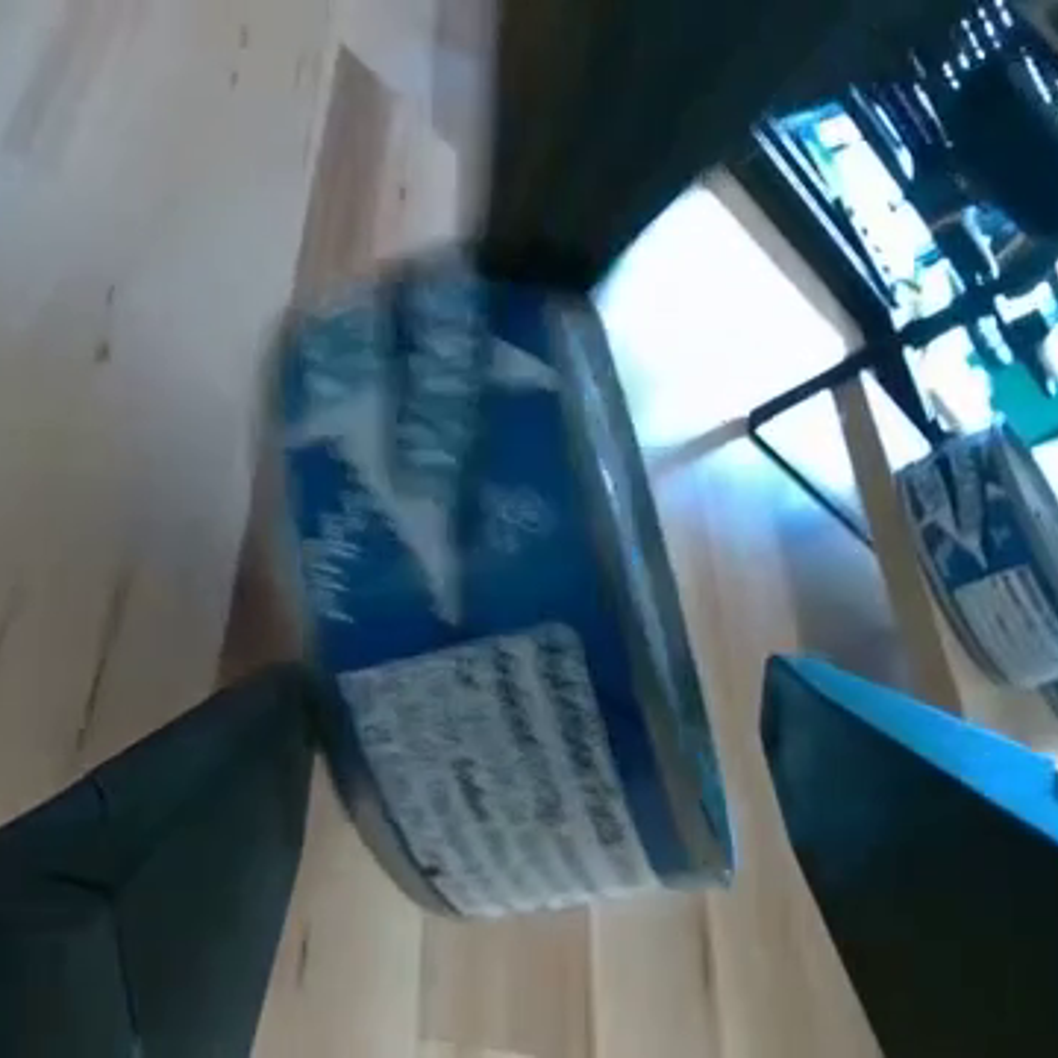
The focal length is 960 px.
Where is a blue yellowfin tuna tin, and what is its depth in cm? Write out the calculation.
Pixel: (518, 733)
Endpoints: (412, 264), (555, 907)
Span in the image = sqrt((555 - 412)^2 + (907 - 264)^2) = 659 px
Physical span ≈ 6.5 cm
Depth = focal length * physical span / span in the image = 960 * 6.5 / 659 = 9.5 cm
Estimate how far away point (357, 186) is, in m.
0.23
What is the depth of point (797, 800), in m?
0.10
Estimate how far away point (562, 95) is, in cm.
8.7
